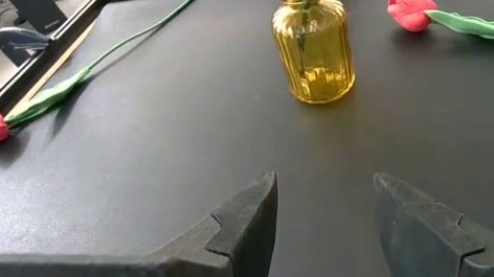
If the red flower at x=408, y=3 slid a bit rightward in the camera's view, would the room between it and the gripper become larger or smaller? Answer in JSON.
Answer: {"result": "larger"}
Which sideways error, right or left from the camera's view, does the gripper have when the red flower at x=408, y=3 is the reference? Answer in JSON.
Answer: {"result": "left"}
